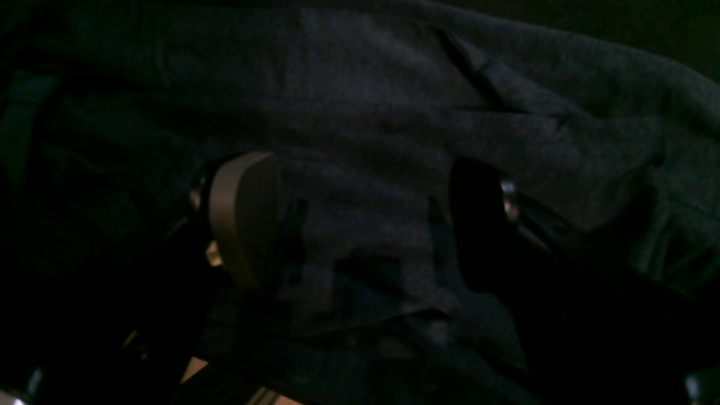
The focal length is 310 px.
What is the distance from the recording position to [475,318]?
130mm

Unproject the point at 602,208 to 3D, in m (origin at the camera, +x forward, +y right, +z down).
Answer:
(0.146, 0.115, 0.003)

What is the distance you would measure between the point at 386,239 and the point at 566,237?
0.105 meters

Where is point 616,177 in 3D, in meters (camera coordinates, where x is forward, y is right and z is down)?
(0.143, 0.119, -0.012)

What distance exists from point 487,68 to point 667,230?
0.369 ft

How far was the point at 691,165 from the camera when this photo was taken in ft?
0.457

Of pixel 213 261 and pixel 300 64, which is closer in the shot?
pixel 213 261

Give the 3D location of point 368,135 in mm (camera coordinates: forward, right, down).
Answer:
(164, 4, -36)

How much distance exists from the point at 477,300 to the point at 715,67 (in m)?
0.155

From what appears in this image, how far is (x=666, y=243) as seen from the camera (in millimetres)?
141

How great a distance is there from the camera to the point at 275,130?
6.76 inches

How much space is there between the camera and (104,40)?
0.188 m

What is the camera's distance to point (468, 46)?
15.5cm

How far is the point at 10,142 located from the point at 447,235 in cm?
27.0

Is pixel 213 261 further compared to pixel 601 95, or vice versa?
pixel 601 95

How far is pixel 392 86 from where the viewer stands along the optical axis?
16.4 cm

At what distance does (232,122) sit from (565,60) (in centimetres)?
17.5

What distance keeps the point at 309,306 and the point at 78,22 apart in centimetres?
22.7

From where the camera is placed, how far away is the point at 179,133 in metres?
0.183

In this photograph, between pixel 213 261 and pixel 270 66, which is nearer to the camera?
pixel 213 261

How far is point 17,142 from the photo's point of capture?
0.187 meters
